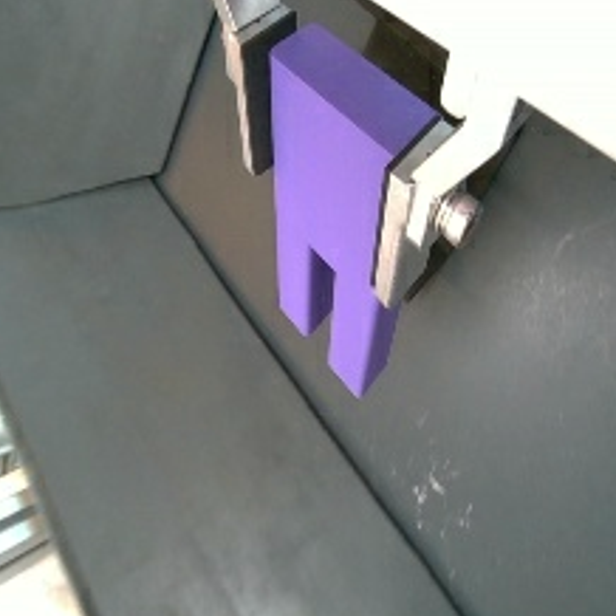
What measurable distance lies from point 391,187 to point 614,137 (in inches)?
2.10

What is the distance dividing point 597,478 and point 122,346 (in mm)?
376

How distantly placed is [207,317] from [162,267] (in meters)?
0.066

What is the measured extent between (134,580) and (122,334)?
15.9 cm

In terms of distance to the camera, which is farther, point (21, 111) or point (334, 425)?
point (21, 111)

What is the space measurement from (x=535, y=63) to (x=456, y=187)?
3.8cm

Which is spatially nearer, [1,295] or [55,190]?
[1,295]

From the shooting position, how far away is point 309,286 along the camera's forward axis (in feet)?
0.611

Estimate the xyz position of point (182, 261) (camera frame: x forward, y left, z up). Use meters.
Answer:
(0.434, 0.124, 0.035)

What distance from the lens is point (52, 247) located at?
0.442 m

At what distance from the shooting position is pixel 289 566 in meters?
0.335

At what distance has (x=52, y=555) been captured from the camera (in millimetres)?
425

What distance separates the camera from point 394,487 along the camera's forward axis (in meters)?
0.350

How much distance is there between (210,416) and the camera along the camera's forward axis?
1.238 feet

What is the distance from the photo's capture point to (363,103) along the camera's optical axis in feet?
0.407

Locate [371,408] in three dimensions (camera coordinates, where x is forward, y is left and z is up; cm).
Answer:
(35.4, -5.1, -6.0)

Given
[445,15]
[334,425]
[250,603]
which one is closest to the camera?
[445,15]

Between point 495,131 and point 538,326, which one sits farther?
point 538,326

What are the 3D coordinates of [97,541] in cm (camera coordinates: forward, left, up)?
(34.6, 16.5, -13.7)

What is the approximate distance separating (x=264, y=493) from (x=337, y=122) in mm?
278

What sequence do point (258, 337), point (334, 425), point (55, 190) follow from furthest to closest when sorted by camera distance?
point (55, 190) > point (258, 337) > point (334, 425)

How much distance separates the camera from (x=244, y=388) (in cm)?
38.5

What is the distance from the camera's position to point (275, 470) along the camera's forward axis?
0.359 meters
